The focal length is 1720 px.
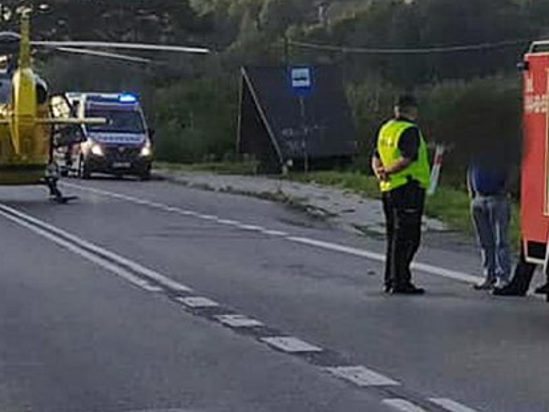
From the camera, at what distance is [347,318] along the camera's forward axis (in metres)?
15.1

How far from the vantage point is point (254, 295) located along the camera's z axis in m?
17.0

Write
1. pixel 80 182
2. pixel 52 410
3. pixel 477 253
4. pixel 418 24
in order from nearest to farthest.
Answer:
pixel 52 410
pixel 477 253
pixel 80 182
pixel 418 24

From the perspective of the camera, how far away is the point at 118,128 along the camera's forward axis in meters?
50.6

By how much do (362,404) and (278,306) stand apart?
18.5 ft

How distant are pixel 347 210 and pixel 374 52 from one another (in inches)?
1726

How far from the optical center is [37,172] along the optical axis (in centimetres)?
3622

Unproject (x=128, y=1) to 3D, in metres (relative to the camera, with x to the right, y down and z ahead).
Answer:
(-6.67, -9.31, 78.22)

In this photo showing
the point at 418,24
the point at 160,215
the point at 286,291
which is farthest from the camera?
the point at 418,24

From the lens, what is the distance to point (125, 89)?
75.1 metres

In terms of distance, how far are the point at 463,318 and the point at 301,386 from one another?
4224 millimetres

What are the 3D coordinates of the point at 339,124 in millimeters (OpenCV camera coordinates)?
(1927, -2422, 51060)

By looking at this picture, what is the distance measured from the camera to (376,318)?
594 inches

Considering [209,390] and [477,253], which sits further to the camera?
[477,253]

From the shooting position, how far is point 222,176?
167ft

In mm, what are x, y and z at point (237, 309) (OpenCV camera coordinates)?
(-341, 943, 15766)

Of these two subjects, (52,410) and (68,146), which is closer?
(52,410)

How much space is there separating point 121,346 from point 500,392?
3412mm

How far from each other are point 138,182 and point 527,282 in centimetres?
3184

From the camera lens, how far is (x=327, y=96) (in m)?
50.6

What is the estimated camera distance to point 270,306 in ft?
52.6

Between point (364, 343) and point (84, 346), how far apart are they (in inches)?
85.3

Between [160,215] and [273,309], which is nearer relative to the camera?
[273,309]
